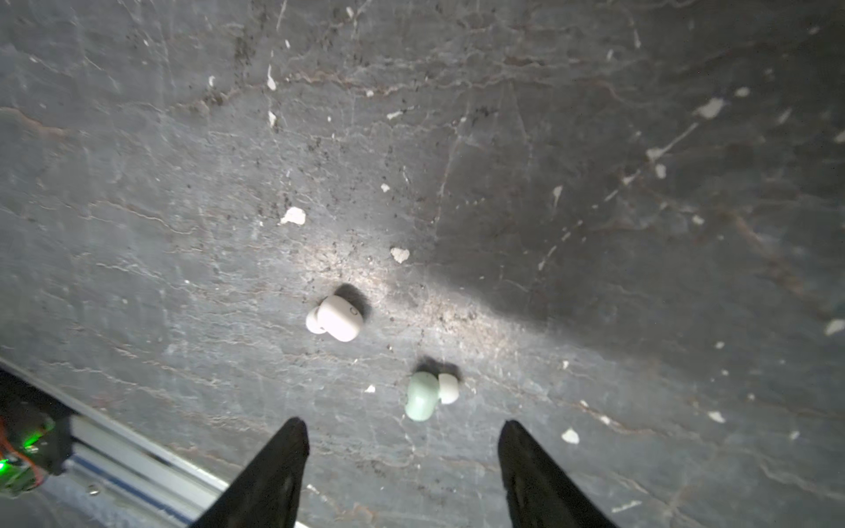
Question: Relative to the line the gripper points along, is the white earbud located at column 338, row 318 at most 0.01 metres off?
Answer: no

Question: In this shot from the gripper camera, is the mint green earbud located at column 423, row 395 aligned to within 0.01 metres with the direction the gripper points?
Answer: no

